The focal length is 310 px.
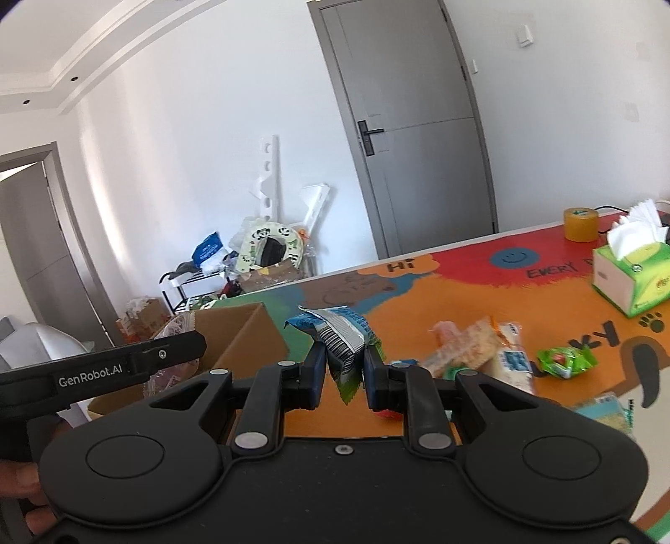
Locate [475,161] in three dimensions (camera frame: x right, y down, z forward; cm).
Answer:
(86.5, -74.9, 183.2)

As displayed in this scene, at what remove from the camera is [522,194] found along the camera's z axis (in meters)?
1.461

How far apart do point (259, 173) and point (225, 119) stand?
17.95 inches

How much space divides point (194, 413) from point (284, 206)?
204.3 centimetres

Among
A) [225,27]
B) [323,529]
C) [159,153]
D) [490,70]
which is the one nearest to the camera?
[323,529]

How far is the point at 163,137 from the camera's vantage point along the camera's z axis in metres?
1.856

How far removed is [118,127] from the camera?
1815mm

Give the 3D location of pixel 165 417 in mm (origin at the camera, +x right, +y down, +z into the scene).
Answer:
(-41, 33, 59)

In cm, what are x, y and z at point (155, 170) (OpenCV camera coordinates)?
(-140.6, -79.2, 195.5)

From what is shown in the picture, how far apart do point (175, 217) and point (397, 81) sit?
71.84 inches

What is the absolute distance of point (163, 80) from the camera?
1676mm

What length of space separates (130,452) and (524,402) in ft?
0.307

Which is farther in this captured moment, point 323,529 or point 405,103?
point 405,103

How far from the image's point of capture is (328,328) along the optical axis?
13.7 cm

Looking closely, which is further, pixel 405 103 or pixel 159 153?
pixel 159 153

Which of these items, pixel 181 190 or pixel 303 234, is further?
pixel 181 190

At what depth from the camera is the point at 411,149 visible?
72.27 inches

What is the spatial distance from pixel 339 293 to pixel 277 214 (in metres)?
1.545

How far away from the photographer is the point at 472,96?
1.639 metres

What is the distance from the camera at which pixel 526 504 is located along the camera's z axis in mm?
35

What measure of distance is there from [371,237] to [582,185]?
1385 mm

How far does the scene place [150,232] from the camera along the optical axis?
7.094 feet

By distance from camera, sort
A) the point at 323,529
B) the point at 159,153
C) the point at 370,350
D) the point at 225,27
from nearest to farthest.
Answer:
1. the point at 323,529
2. the point at 370,350
3. the point at 225,27
4. the point at 159,153
